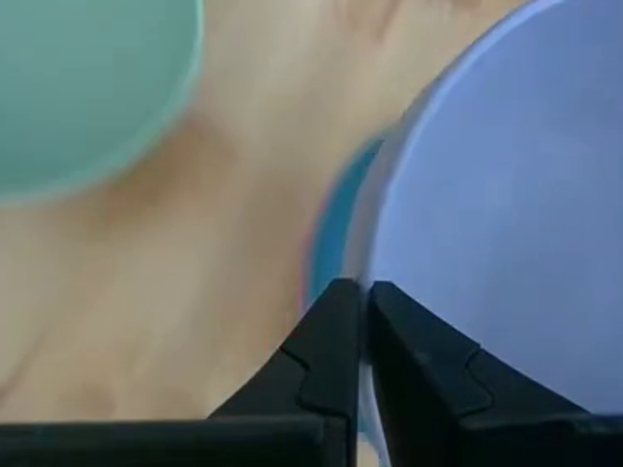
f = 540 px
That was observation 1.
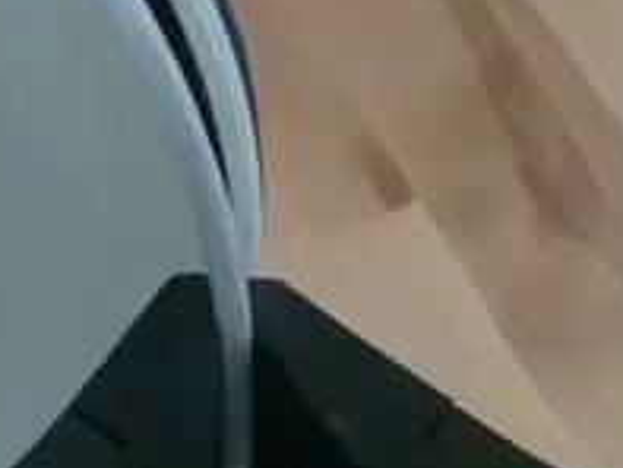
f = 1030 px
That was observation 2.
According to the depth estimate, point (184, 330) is 3.6 in from the camera.
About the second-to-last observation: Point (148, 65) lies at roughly 9.5 in from the camera.
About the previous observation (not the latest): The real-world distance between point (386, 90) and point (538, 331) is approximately 7.5 in.
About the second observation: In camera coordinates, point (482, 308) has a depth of 12.1 in.
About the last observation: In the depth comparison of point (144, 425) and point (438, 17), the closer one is point (144, 425).
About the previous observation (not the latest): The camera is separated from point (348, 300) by 3.7 in.
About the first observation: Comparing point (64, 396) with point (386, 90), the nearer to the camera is point (64, 396).
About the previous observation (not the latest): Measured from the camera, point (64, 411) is 9.9 in away.
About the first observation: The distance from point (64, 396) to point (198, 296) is 2.9 in.
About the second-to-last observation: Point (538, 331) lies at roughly 5.8 in from the camera.
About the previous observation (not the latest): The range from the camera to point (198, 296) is 10.6 in.
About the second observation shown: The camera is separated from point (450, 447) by 2.9 in.
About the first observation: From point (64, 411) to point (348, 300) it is 8.3 in.
